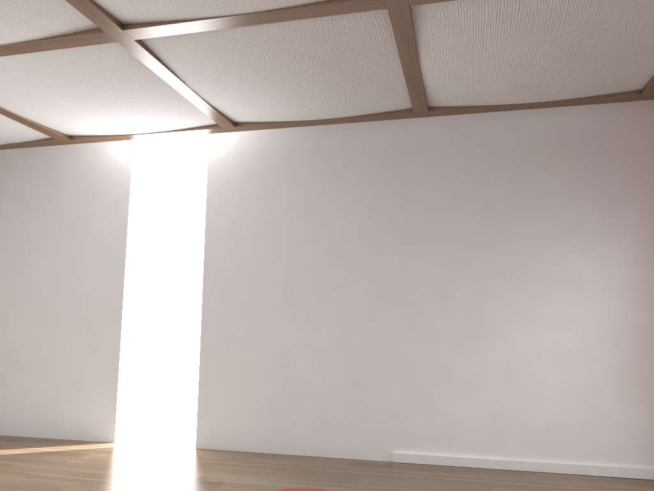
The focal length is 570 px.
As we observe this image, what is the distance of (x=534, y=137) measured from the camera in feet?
13.2

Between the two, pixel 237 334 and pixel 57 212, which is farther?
pixel 57 212

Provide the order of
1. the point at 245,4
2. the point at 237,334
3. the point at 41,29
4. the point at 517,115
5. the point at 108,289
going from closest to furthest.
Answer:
the point at 245,4
the point at 41,29
the point at 517,115
the point at 237,334
the point at 108,289

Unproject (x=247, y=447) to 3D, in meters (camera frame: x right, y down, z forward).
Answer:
(-0.59, 1.50, 4.20)

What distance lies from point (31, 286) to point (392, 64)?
11.9 feet

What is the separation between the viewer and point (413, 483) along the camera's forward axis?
11.2 ft

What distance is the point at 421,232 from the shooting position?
4.11 m

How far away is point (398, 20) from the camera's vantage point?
269 centimetres

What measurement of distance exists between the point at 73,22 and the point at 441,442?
11.0ft

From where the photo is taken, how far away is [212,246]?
4492 millimetres

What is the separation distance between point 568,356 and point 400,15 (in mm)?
2472

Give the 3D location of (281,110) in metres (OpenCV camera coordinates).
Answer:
(-0.30, -0.90, 3.78)

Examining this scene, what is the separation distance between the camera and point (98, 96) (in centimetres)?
353

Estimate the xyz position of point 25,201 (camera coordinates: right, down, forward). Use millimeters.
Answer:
(-2657, -385, 4987)

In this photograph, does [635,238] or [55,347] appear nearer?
[635,238]

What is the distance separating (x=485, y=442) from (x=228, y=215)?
2517 millimetres

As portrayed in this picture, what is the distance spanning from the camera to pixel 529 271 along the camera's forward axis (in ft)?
12.8

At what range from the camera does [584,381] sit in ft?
12.2

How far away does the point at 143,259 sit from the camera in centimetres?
492

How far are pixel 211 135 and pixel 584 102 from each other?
2.79m

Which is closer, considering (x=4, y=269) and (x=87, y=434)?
(x=87, y=434)

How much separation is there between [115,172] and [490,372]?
3404 mm

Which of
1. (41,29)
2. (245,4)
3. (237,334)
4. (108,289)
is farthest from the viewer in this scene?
(108,289)
